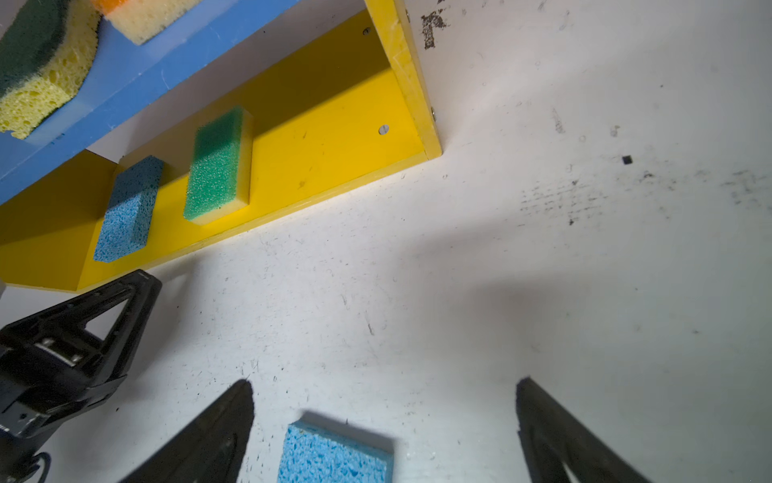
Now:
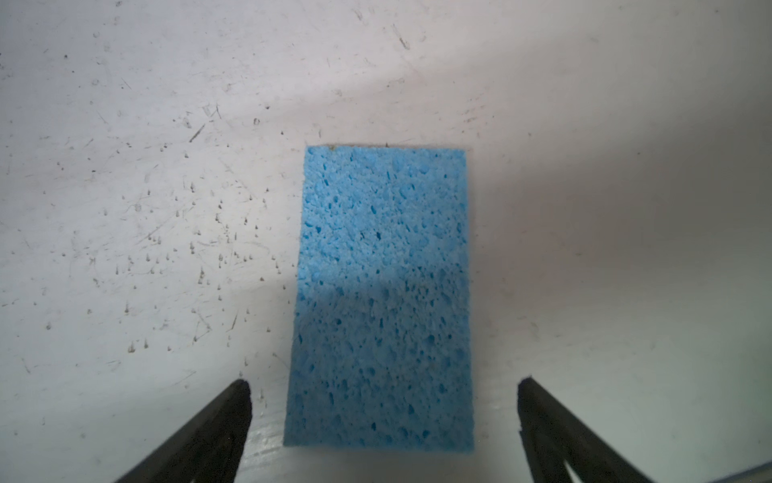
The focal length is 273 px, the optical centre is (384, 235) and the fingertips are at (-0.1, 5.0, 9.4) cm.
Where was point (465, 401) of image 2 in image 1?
out of view
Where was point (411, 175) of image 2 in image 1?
[345, 474]
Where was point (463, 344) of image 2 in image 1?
out of view
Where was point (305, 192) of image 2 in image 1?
[281, 464]
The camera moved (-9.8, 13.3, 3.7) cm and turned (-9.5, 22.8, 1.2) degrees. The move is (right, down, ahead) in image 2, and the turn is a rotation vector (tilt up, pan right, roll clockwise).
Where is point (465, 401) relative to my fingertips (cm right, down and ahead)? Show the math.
In image 1: out of view, so can't triangulate
Depth ~ 10.8 cm
Right of the camera ~ 3.2 cm
Down from the camera ~ 6.2 cm
From the fingertips = (right, down, depth) - fingertips = (3.2, 6.2, 10.8) - (-0.1, 5.0, 9.4) = (3.3, 1.2, 1.4) cm
Would the fingertips close on that exact spot? maybe
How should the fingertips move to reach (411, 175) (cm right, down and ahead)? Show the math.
In image 1: (345, 474)
Lens distortion: small
With the camera's turn undone = (345, 474) rotated by (9.5, -22.8, -1.2) degrees = (239, 430)
Shift in y = 430 - 175 = 255 px
Pixels from centre = 430 - 235 = 195 px
Depth = (focal length * move down - pixels from centre * move ahead) / shift = (273 * 13.3 - 195 * 3.7) / 255 = (3630.9 - 721.5) / 255 = 2909.4 / 255 = 11.4 cm
Right of the camera ~ 1.1 cm
Down from the camera ~ -2.3 cm
From the fingertips = (right, down, depth) - fingertips = (1.1, -2.3, 11.4) - (-0.1, 5.0, 9.4) = (1.2, -7.3, 2.0) cm
Would the fingertips close on that exact spot? no
